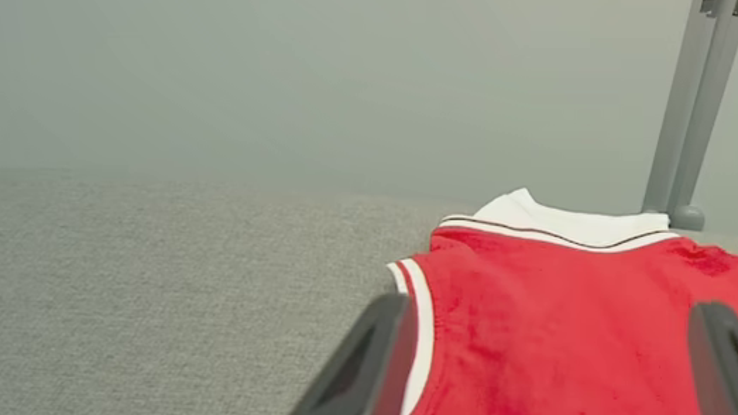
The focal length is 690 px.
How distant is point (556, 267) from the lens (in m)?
0.359

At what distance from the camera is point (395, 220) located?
425 millimetres

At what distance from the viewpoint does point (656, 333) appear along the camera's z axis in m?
0.308

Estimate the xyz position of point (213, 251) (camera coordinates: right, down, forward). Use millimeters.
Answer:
(-78, 24, 380)

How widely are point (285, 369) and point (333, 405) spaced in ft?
0.712

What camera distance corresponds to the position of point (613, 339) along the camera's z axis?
305mm

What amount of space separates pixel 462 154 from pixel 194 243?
40.8 centimetres

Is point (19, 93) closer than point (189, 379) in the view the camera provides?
No

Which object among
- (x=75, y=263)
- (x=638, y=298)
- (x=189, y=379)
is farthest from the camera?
(x=75, y=263)

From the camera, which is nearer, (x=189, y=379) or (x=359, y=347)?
(x=359, y=347)

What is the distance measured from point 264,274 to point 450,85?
41.1 centimetres

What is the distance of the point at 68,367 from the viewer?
0.296 metres

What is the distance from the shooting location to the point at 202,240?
15.44 inches

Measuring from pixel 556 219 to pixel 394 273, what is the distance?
0.484ft

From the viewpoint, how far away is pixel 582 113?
70.8 cm

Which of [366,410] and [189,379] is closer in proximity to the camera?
[366,410]

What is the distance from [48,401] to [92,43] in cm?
53.3

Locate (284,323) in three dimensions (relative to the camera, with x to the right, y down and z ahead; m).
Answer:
(-0.037, 0.052, 0.319)

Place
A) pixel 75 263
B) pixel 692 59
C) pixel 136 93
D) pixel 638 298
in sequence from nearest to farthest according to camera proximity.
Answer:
pixel 638 298, pixel 75 263, pixel 692 59, pixel 136 93

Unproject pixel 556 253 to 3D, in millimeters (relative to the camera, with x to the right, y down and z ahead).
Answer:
(104, 24, 375)

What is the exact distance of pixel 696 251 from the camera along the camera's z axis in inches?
14.89

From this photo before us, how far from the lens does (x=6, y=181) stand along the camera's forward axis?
1.531ft

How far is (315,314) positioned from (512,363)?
0.096 m
